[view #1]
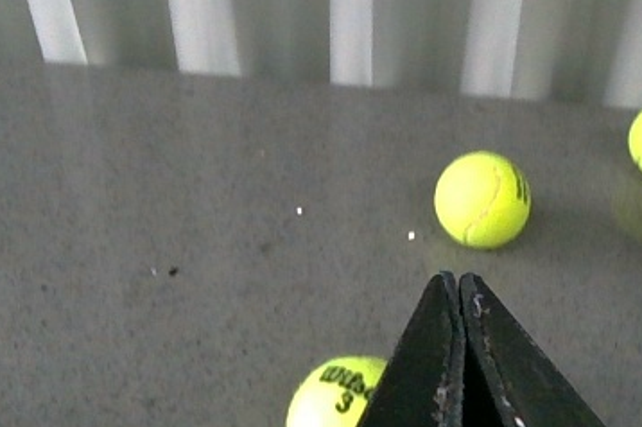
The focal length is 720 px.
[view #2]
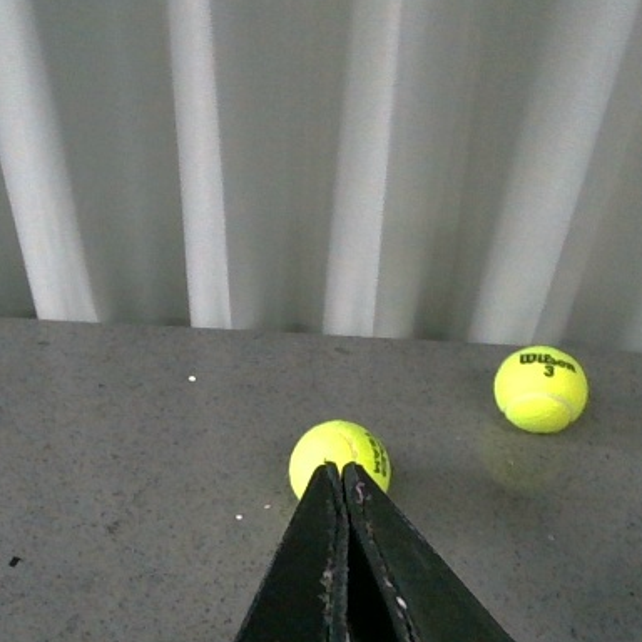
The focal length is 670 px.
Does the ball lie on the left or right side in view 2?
right
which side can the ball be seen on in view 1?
right
